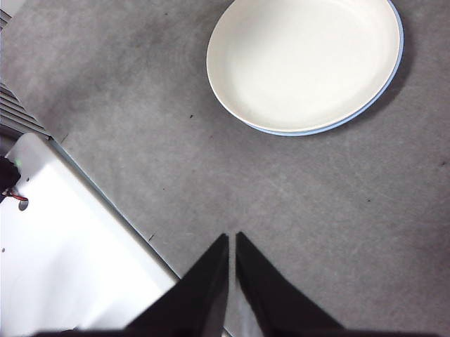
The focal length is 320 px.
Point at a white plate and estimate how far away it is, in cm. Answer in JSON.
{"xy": [297, 67], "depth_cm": 36.7}
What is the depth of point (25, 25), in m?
0.597
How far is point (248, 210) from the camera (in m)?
0.343
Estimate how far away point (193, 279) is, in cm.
8.6
